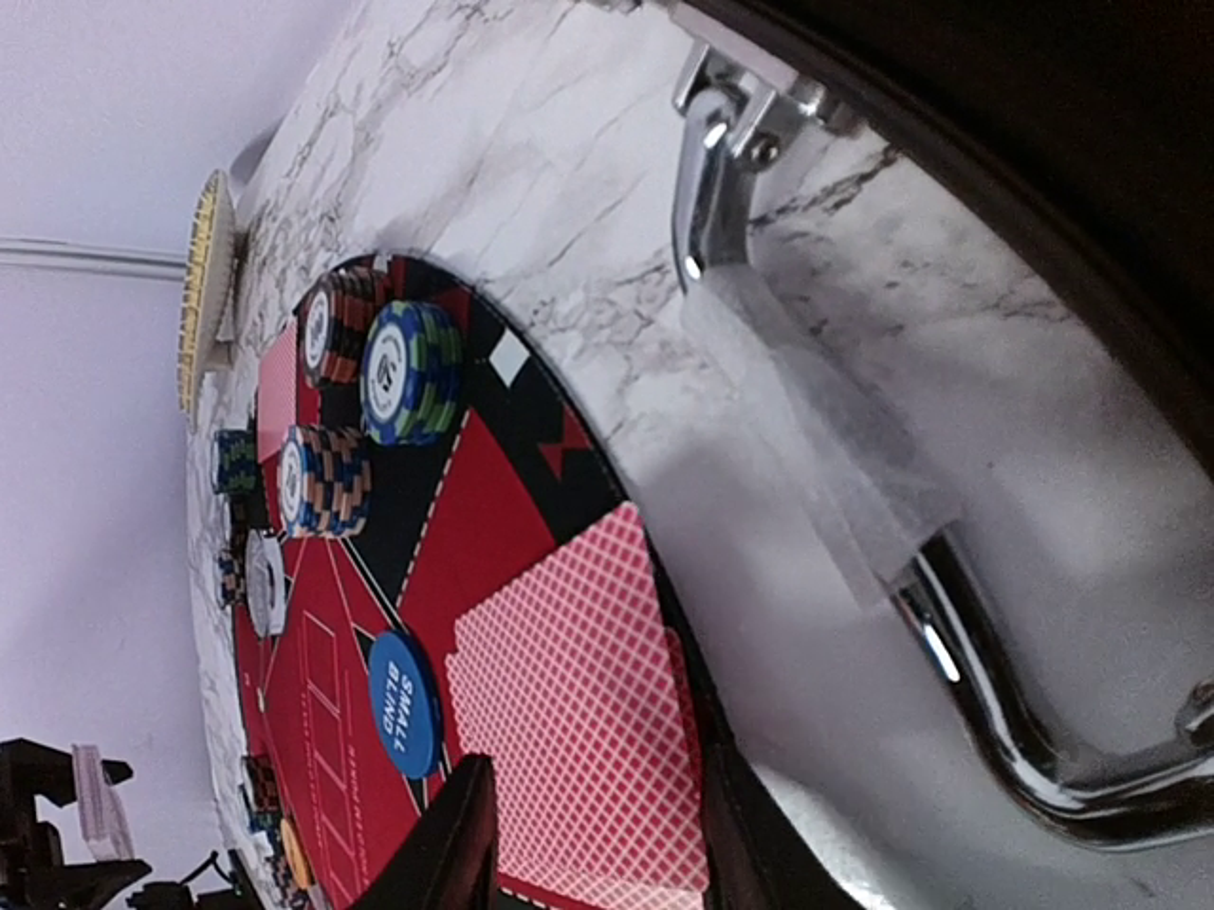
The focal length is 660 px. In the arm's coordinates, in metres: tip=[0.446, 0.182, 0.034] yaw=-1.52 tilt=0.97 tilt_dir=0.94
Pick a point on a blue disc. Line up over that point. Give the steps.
Blue disc: pixel (406, 709)
Spot straight below the gripper: (677, 751)
Error right in the image ≈ -0.107 m
Error up in the image ≈ -0.019 m, after correcting for the viewing angle (in raw pixels, the point is above the landing spot)
Image right, in the arm's axes = (cos(yaw), sin(yaw)) = (cos(-1.52), sin(-1.52)) = (0.051, -0.999)
Image up, in the arm's axes = (-sin(yaw), cos(yaw)) = (0.999, 0.051)
Move = error right × image right + error up × image up = -0.107 × (0.051, -0.999) + (-0.019) × (0.999, 0.051) = (-0.024, 0.106) m
Goal = tip + move = (0.446, 0.182) + (-0.024, 0.106) = (0.422, 0.288) m
Length of the move = √((-0.024)² + 0.106²) = 0.109 m
Already lined up (within 0.02 m)? 0.109 ≥ 0.02, so no
